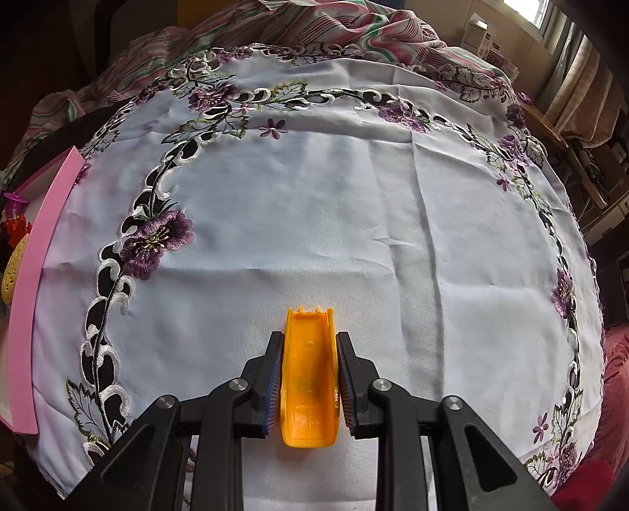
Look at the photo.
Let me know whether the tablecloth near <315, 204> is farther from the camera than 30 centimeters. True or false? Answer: False.
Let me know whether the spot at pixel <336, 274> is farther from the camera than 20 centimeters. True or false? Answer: False.
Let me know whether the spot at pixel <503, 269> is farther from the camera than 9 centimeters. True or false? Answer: True.
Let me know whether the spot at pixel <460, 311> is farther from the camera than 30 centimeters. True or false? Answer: False.
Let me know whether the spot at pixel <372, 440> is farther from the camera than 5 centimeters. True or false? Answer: True.
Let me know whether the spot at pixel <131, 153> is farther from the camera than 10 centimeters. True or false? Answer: True.
